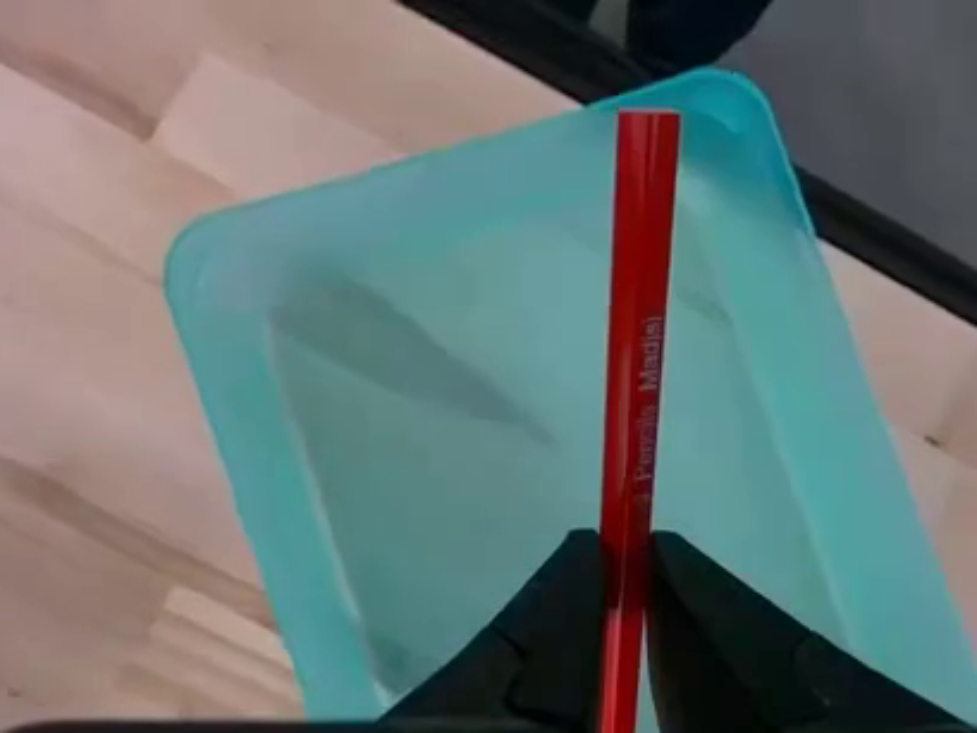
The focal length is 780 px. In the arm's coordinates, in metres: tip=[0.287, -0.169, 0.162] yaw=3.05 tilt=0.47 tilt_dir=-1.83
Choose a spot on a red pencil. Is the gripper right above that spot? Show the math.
Red pencil: at (631, 359)
Where the gripper would land: (557, 541)
Offset right in the picture ≈ -0.003 m
Offset up in the picture ≈ 0.027 m
Picture right, in the arm's axes = (cos(yaw), sin(yaw)) = (cos(3.05), sin(3.05)) = (-0.996, 0.091)
Picture up, in the arm's axes = (-sin(yaw), cos(yaw)) = (-0.091, -0.996)
Move = offset right * picture right + offset up * picture up = -0.003 * (-0.996, 0.091) + 0.027 * (-0.091, -0.996) = (0.001, -0.027) m
Target = tip + move = (0.287, -0.169) + (0.001, -0.027) = (0.288, -0.196) m
Length of the move = sqrt(0.001^2 + (-0.027)^2) = 0.027 m
Lined up (within 0.02 m)? 0.027 >= 0.02, so no
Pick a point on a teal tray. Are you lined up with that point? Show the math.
Teal tray: at (490, 409)
Where the gripper would land: (557, 541)
Offset right in the picture ≈ -0.025 m
Offset up in the picture ≈ 0.049 m
Picture right, in the arm's axes = (cos(yaw), sin(yaw)) = (cos(3.05), sin(3.05)) = (-0.996, 0.091)
Picture up, in the arm's axes = (-sin(yaw), cos(yaw)) = (-0.091, -0.996)
Move = offset right * picture right + offset up * picture up = -0.025 * (-0.996, 0.091) + 0.049 * (-0.091, -0.996) = (0.020, -0.051) m
Target = tip + move = (0.287, -0.169) + (0.020, -0.051) = (0.307, -0.220) m
Length of the move = sqrt(0.020^2 + (-0.051)^2) = 0.055 m
Lined up (within 0.02 m)? 0.055 >= 0.02, so no
